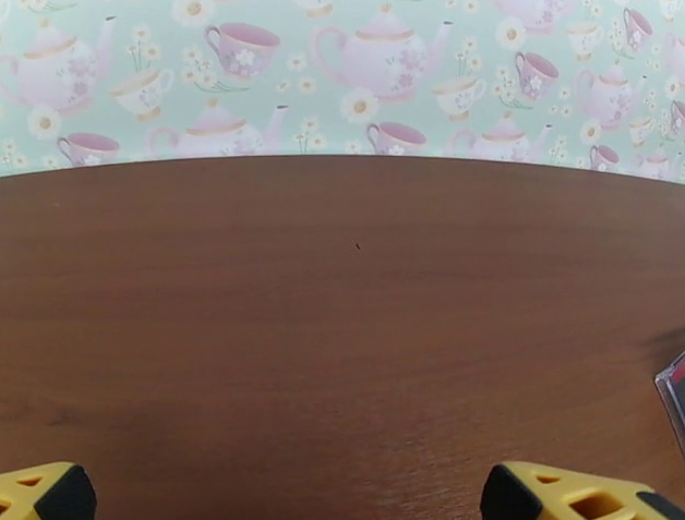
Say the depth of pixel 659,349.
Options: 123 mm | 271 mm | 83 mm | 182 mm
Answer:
271 mm
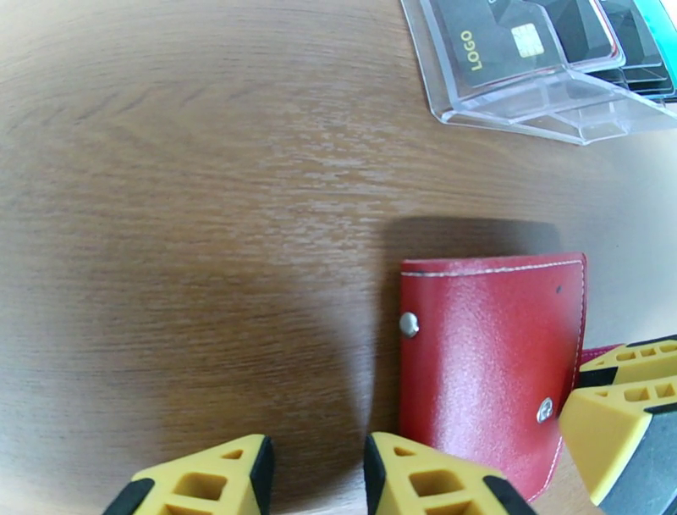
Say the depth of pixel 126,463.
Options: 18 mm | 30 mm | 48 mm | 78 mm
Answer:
78 mm
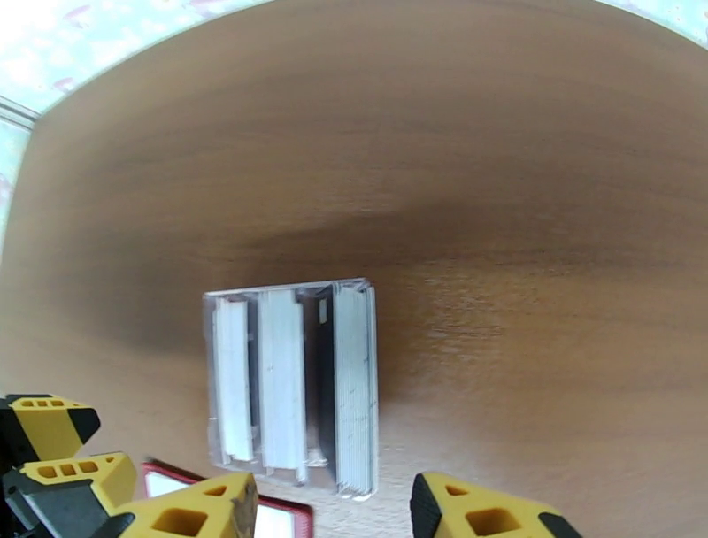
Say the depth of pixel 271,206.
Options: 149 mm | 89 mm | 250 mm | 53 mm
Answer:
250 mm
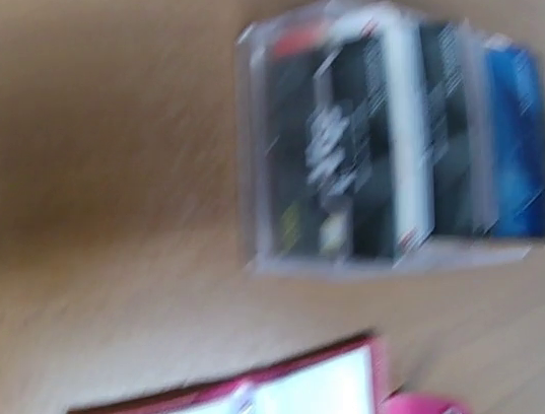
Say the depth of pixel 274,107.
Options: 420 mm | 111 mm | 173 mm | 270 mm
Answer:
173 mm
